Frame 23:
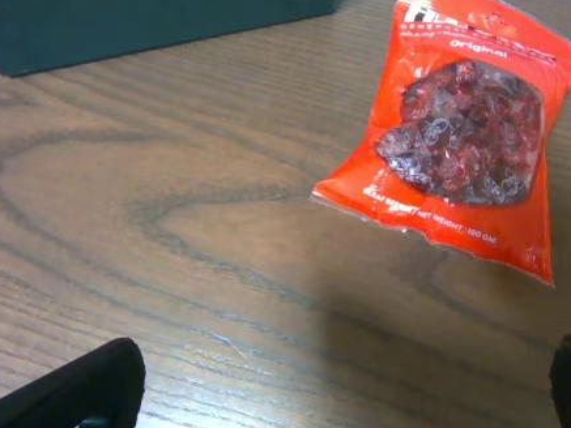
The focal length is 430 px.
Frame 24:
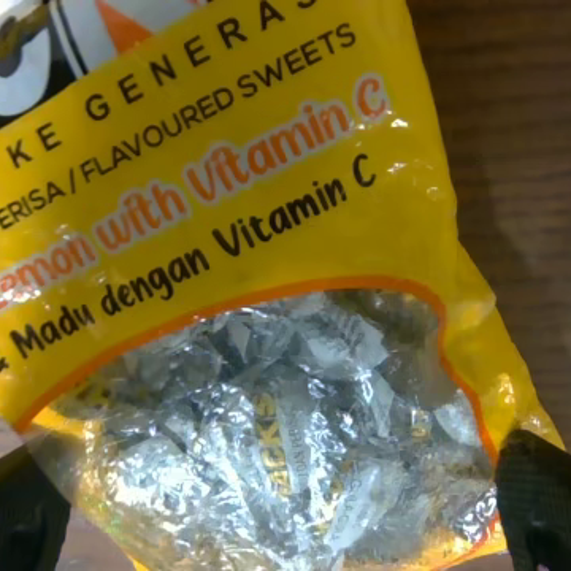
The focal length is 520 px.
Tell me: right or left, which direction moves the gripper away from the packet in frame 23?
Left.
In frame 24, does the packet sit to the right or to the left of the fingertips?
Left.
